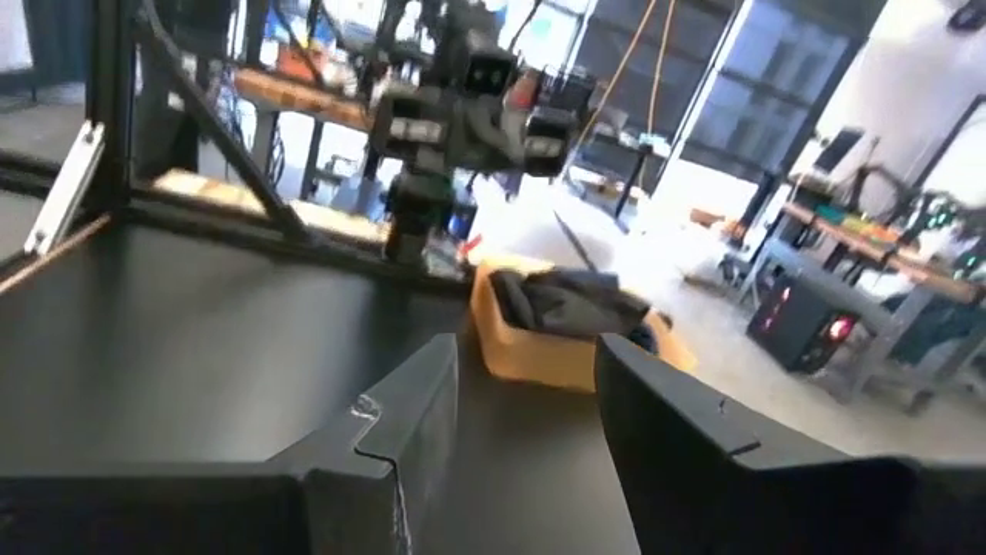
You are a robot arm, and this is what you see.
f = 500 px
Looking down the gripper's axis, how far ahead of the tips is the tan basket at column 538, row 353? Roughly is fine.
15 inches
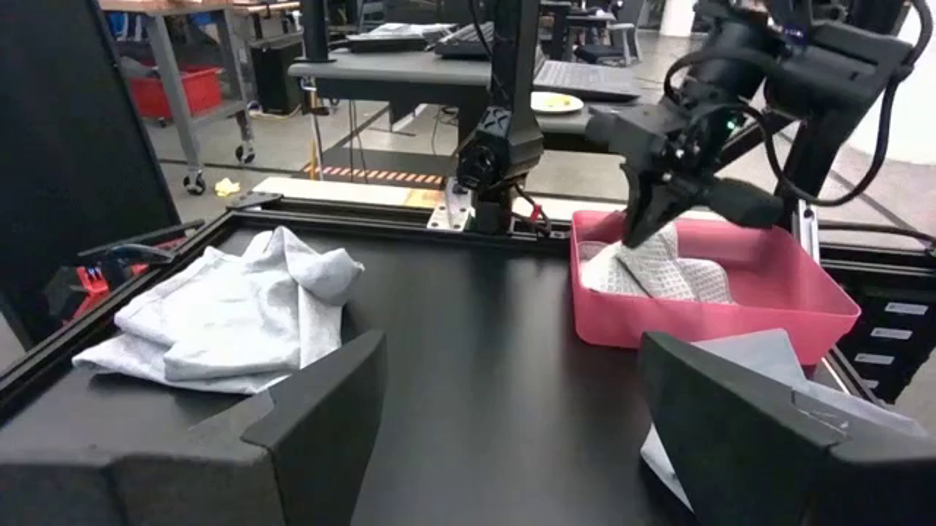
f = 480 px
Looking down the gripper's axis, how far ahead of the tips is the white towel at column 654, row 250? Roughly is fine.
14 inches
